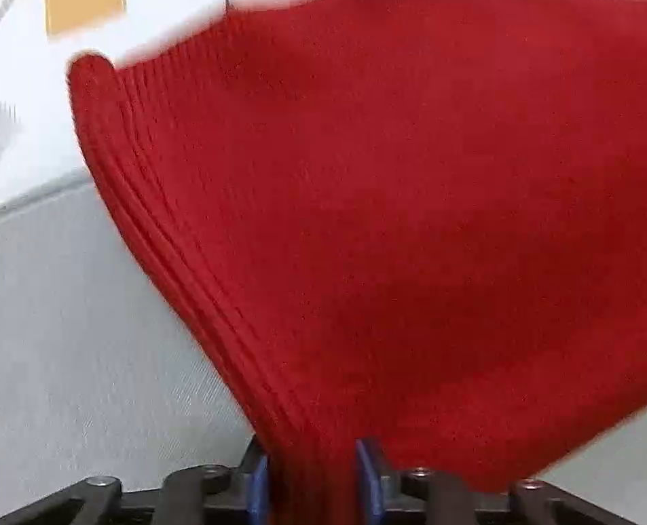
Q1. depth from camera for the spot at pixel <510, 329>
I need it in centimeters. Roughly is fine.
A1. 19 cm.

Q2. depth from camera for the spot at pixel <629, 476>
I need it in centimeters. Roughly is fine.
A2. 20 cm.

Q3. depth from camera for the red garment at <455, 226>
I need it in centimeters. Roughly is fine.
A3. 20 cm.

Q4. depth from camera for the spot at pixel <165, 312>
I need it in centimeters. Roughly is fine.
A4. 22 cm.

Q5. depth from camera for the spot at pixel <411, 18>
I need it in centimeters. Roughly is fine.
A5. 26 cm.

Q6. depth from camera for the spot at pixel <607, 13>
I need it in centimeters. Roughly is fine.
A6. 29 cm.

